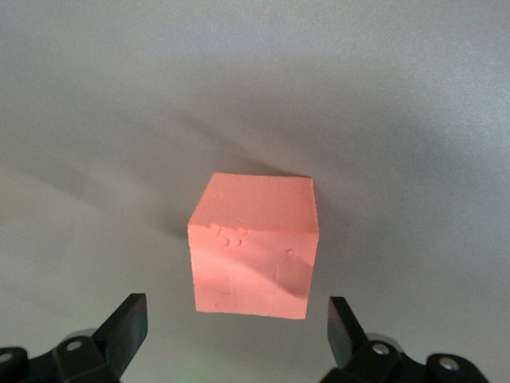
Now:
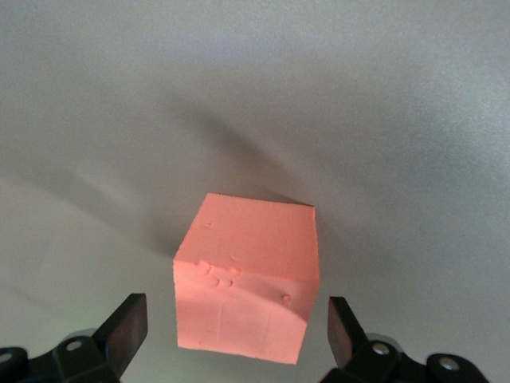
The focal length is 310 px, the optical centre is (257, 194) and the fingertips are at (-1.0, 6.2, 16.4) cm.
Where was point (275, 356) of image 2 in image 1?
[285, 312]
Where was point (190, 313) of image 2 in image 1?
[205, 274]
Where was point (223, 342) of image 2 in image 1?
[237, 303]
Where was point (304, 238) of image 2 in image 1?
[303, 203]
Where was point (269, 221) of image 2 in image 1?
[271, 191]
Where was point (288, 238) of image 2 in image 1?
[289, 203]
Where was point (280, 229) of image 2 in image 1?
[282, 196]
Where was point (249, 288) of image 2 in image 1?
[256, 246]
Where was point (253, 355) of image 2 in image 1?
[265, 314]
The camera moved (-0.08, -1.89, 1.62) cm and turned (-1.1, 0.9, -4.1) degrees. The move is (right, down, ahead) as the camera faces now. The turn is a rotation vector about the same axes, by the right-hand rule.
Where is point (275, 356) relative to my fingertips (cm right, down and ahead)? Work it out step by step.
Match in image 1: (285, 312)
Lens distortion: small
Corrected for the turn = (285, 312) rotated by (1.1, -0.9, 4.1) degrees = (272, 307)
Parallax in y = 307 - 356 = -49 px
Pixels from centre = 307 - 194 = 113 px
Depth = (focal length * move down - pixels from centre * move ahead) / parallax = (310 * (-1.89) - 113 * 1.62) / (-49) = (-585.9 - 183.06) / (-49) = -768.96 / (-49) = 15.7 cm
Right of the camera = (x - centre x) * depth / focal length = (275 - 257) * 15.7 / 310 = 0.9 cm
Down from the camera = (y - centre y) * depth / focal length = (356 - 194) * 15.7 / 310 = 8.2 cm
From the fingertips = (right, down, depth) - fingertips = (0.9, 8.2, 15.7) - (-1.0, 6.2, 16.4) = (1.9, 2.0, -0.7) cm
Would the fingertips close on that exact spot? no
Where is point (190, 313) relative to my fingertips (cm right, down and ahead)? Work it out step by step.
Match in image 1: (205, 274)
Lens distortion: small
Corrected for the turn = (205, 274) rotated by (1.1, -0.9, 4.1) degrees = (195, 264)
Parallax in y = 264 - 313 = -49 px
Pixels from centre = 264 - 194 = 70 px
Depth = (focal length * move down - pixels from centre * move ahead) / parallax = (310 * (-1.89) - 70 * 1.62) / (-49) = (-585.9 - 113.4) / (-49) = -699.3 / (-49) = 14.3 cm
Right of the camera = (x - centre x) * depth / focal length = (190 - 257) * 14.3 / 310 = -3.1 cm
Down from the camera = (y - centre y) * depth / focal length = (313 - 194) * 14.3 / 310 = 5.5 cm
From the fingertips = (right, down, depth) - fingertips = (-3.1, 5.5, 14.3) - (-1.0, 6.2, 16.4) = (-2.1, -0.7, -2.1) cm
Would the fingertips close on that exact spot? maybe
